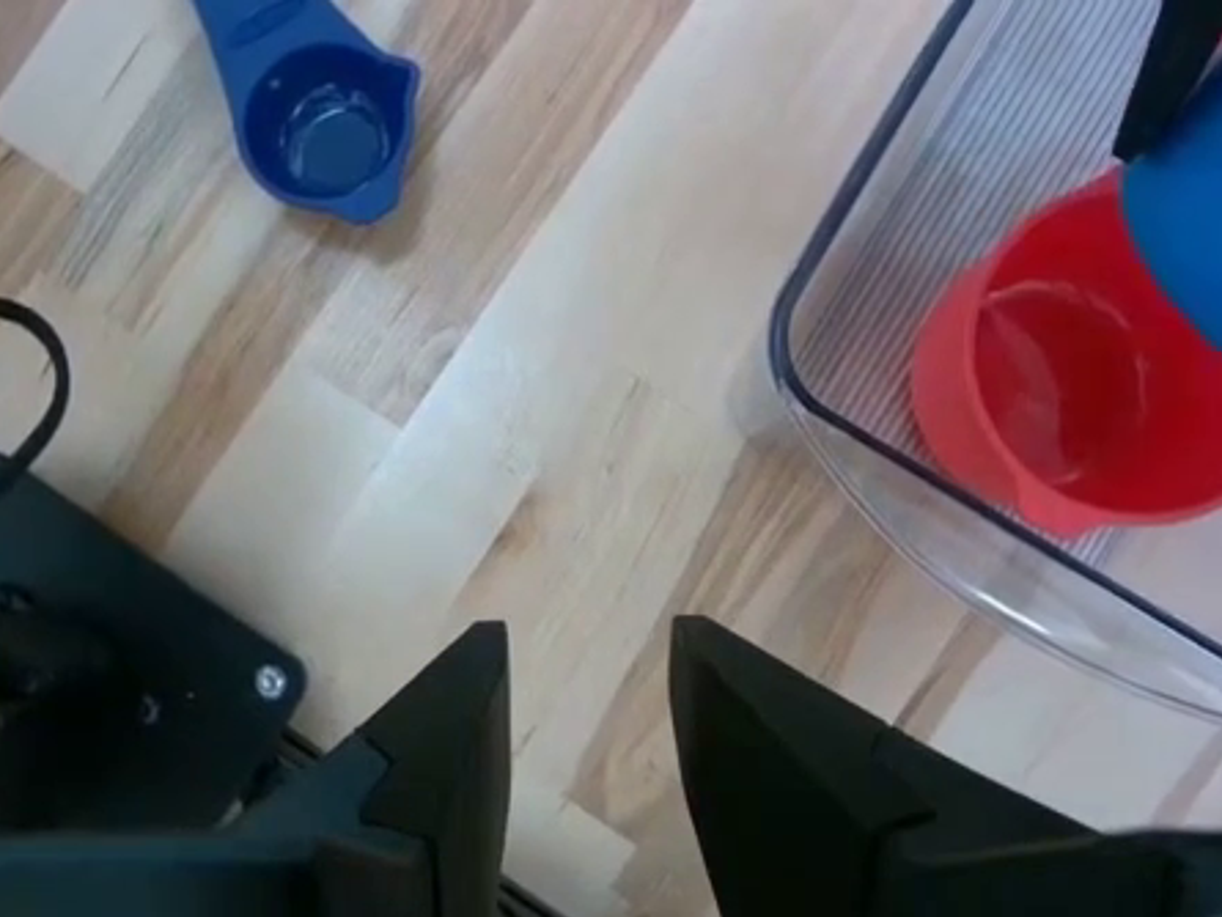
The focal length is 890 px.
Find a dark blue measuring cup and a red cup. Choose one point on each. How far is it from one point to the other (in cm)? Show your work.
Dark blue measuring cup: pixel (322, 94), depth: about 27.9 cm
Red cup: pixel (1097, 424), depth: about 26.3 cm
Offset in the image plane: about 25.6 cm
Depth offset = 27.9 - 26.3 = 1.6 cm
Total distance = sqrt(offset in the image plane^2 + depth offset^2) = sqrt(25.6^2 + 1.6^2) = 25.6 cm
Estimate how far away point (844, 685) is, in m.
0.274
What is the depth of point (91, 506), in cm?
28.7
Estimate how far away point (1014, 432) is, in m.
0.267
